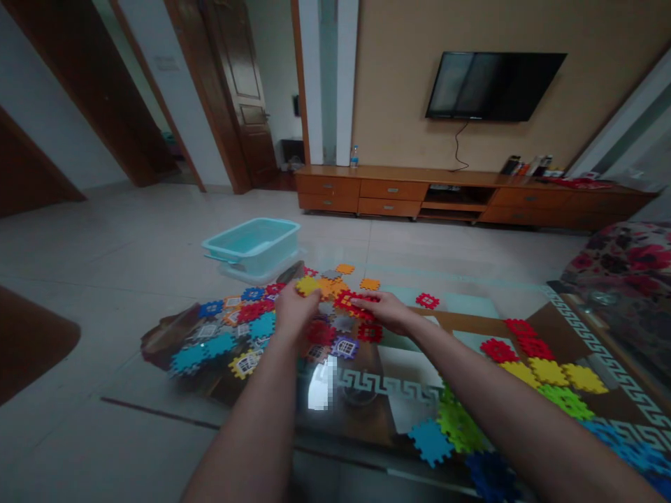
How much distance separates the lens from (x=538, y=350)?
429 millimetres

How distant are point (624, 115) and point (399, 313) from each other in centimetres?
234.6

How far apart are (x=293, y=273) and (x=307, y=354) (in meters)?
0.43

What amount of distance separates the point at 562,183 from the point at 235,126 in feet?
9.36

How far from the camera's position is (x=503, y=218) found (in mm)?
1605

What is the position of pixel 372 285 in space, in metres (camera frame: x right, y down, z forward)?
(0.107, 0.127, 0.614)

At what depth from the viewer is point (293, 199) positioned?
2.87 meters

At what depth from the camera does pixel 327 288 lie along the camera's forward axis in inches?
23.15

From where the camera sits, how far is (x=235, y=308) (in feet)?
1.78

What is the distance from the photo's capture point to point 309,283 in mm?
459

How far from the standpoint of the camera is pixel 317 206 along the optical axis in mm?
2004

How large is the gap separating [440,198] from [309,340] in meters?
1.91

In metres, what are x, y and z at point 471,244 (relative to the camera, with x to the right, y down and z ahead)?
(1.076, -0.077, 1.650)

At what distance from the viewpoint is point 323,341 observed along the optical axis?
45.6 centimetres

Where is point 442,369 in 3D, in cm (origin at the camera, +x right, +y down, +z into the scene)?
(14.8, 21.4, 29.1)

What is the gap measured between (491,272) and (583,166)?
1380mm

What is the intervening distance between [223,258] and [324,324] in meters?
0.33

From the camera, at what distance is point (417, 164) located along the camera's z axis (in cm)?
181.8
